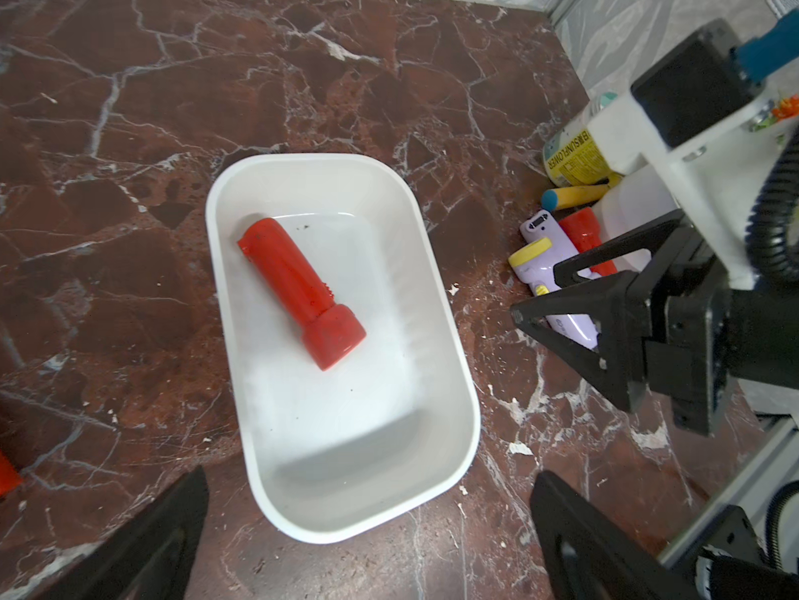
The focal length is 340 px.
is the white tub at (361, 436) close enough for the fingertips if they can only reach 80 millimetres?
No

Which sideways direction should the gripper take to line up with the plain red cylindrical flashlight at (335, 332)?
Left

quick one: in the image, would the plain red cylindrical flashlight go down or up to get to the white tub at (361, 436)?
Down

